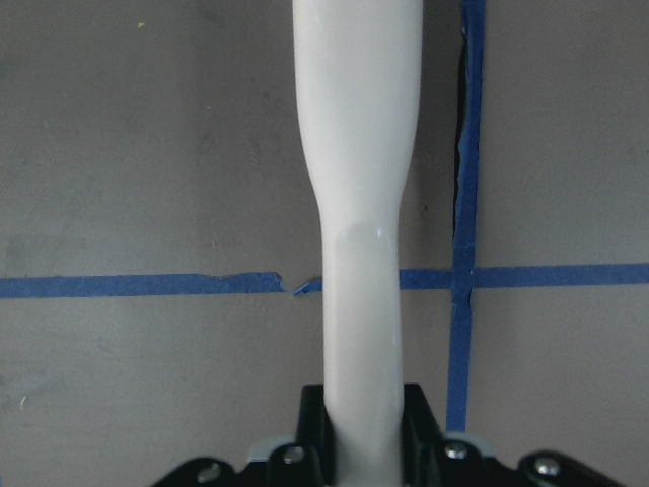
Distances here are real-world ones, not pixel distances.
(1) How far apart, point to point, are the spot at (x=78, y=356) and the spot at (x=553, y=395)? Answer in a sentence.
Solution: A straight line from the spot at (x=78, y=356) to the spot at (x=553, y=395) would be 22.9 cm long.
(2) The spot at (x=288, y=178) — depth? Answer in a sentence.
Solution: By my estimate, the spot at (x=288, y=178) is 20.5 cm from the camera.
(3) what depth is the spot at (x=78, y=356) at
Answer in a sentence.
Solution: The image puts the spot at (x=78, y=356) at a depth of 22.3 cm.
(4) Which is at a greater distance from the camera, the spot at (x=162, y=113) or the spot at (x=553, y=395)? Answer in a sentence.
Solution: Out of the spot at (x=162, y=113) and the spot at (x=553, y=395), the one further from the camera is the spot at (x=553, y=395).
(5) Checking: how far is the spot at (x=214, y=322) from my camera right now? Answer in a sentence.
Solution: Seen from the camera, the spot at (x=214, y=322) lies at a depth of 22.0 cm.
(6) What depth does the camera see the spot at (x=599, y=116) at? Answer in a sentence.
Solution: From where the picture was taken, the spot at (x=599, y=116) is about 19.9 cm away.
